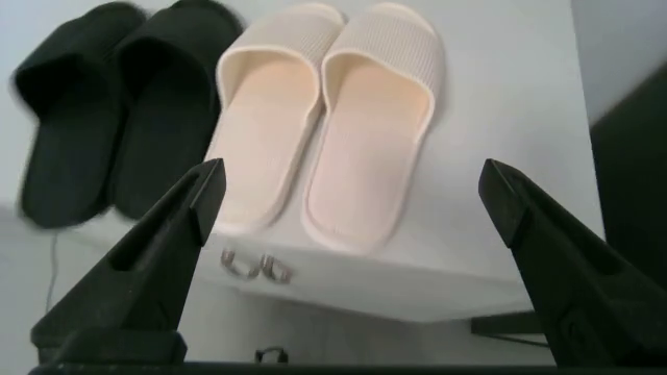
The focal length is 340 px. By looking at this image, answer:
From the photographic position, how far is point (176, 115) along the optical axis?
34.4 cm

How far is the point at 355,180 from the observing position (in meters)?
0.292

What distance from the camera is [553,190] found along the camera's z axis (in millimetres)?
275

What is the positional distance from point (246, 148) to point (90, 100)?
18.8 centimetres

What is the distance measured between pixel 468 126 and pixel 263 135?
0.186 meters

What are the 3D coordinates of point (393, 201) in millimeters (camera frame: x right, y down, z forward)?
(51, 12, 284)

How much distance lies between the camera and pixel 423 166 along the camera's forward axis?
298 mm

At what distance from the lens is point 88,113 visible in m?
0.348

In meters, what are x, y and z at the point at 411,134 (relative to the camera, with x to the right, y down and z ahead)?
(0.070, -0.046, 0.301)

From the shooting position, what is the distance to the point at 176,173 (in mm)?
320

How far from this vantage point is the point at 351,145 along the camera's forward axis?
302mm

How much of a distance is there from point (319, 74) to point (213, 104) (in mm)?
111

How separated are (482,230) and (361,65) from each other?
0.597 feet

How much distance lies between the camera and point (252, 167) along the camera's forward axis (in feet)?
0.983
